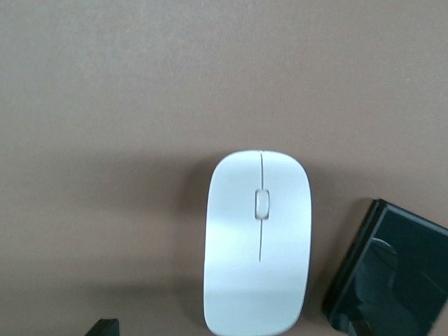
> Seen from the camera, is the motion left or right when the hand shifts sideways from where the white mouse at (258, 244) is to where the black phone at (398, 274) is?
right
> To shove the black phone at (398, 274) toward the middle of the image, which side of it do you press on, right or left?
right
